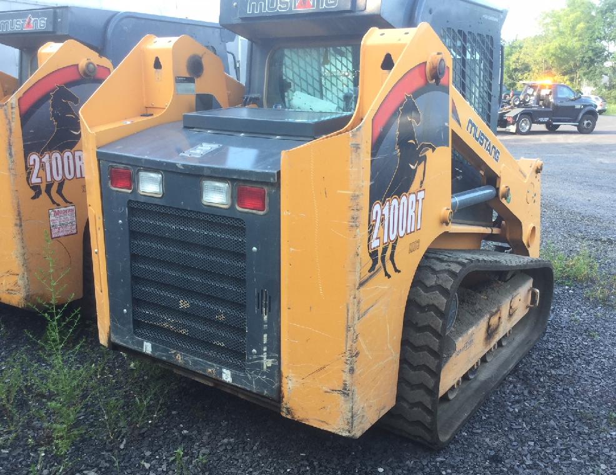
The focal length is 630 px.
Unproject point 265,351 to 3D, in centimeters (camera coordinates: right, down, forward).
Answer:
(-17, 45, 250)

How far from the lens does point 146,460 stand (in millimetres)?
2744

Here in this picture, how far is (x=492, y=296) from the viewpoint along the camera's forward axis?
3.63m

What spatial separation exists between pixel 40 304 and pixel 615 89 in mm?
43985

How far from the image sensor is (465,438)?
303 cm

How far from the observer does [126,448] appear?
283cm

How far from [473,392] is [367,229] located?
1.57m

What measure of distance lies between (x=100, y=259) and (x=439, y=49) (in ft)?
5.81

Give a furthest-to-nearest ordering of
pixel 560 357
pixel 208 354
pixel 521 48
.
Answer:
1. pixel 521 48
2. pixel 560 357
3. pixel 208 354

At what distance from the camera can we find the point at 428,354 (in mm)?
2674

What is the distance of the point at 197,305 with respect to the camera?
269cm

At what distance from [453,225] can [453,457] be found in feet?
3.69

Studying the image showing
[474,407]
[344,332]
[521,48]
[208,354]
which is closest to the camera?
[344,332]

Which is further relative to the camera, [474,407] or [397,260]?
[474,407]

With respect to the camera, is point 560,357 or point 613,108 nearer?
point 560,357

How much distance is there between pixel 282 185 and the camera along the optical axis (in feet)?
7.49

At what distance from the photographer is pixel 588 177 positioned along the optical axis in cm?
1169

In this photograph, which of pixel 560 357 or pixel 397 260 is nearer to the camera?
pixel 397 260

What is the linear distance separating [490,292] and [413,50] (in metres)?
1.74

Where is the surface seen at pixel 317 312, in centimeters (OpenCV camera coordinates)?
(3, 28, 232)

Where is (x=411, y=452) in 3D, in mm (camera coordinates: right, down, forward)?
(471, 977, 2865)

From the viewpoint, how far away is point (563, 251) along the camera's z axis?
641 cm

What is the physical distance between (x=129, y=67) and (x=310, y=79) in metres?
1.01
